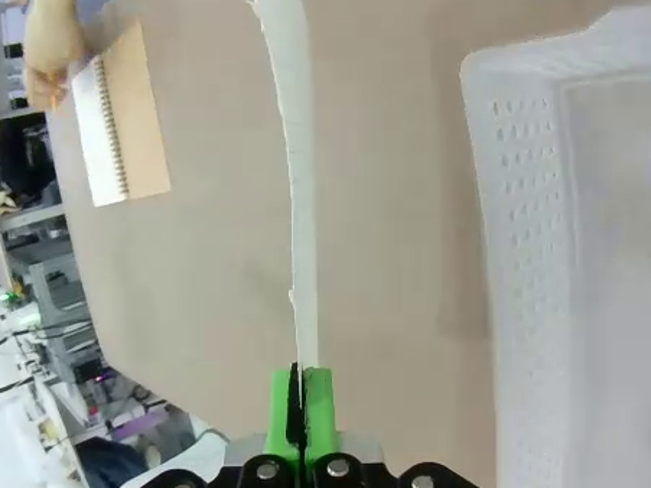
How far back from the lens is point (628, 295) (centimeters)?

roughly 24.7 cm

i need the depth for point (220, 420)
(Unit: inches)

roughly 26.0 in

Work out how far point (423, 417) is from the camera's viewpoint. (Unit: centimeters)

roughly 38.4 cm

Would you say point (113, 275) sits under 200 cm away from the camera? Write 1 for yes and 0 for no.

1

